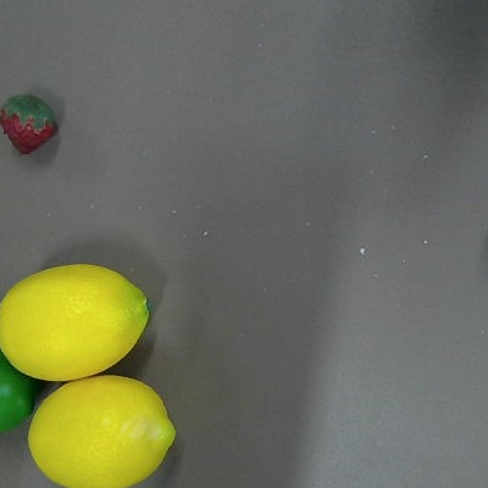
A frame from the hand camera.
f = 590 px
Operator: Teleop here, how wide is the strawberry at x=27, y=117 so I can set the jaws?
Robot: about 30 mm
